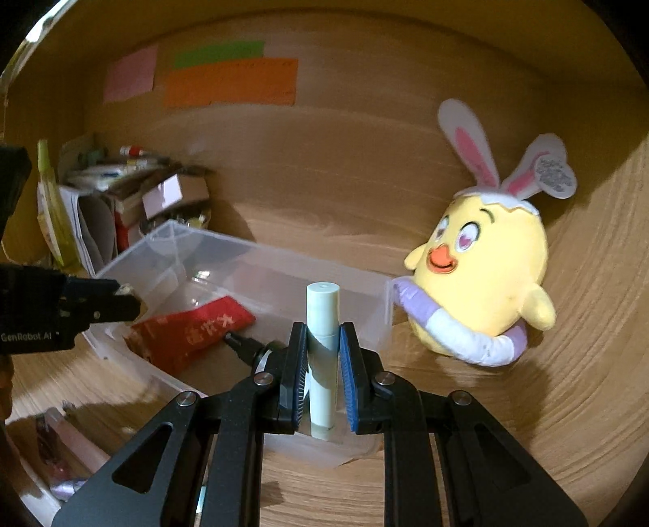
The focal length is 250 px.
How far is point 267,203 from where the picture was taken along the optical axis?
0.333 metres

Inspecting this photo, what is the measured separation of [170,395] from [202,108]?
344 millimetres

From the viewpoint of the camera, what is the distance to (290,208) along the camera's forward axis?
332mm

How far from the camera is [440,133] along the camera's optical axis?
0.238 meters

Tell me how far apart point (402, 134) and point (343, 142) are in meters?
0.072

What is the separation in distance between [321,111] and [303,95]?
0.031 meters

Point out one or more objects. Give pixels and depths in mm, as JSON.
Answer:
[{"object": "pale green tube", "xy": [321, 320], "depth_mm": 111}]

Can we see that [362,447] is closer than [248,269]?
Yes

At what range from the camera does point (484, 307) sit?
17.4cm

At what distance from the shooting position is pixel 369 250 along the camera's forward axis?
0.344 m

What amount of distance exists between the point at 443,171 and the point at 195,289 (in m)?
0.336

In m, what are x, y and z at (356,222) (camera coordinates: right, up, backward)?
(0.048, 0.062, -0.326)

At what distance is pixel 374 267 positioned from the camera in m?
0.356

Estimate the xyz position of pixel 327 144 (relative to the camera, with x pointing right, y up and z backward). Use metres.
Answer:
(0.010, 0.151, -0.276)

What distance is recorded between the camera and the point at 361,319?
25.7 cm

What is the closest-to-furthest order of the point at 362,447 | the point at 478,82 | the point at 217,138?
the point at 362,447, the point at 478,82, the point at 217,138

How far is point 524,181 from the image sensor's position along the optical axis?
0.583 ft

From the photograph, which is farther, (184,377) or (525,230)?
(184,377)
